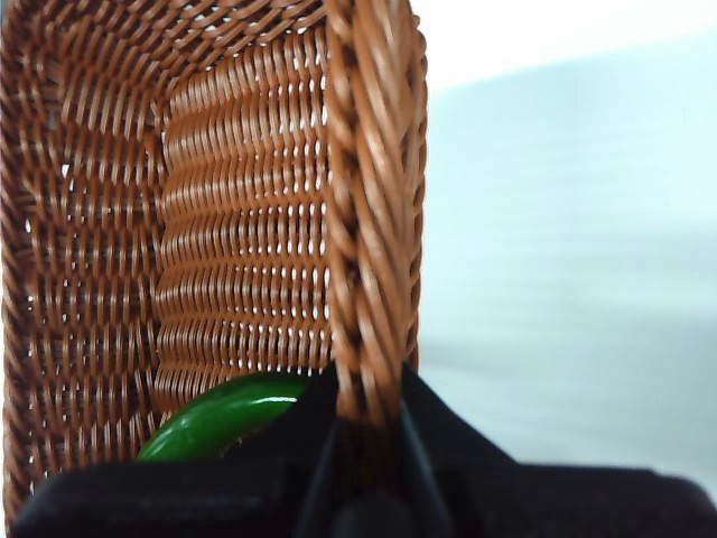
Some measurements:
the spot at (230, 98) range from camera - 8.9 inches
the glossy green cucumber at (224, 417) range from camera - 6.1 inches
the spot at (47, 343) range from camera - 8.6 inches
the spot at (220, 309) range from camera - 8.7 inches
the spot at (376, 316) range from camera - 3.9 inches
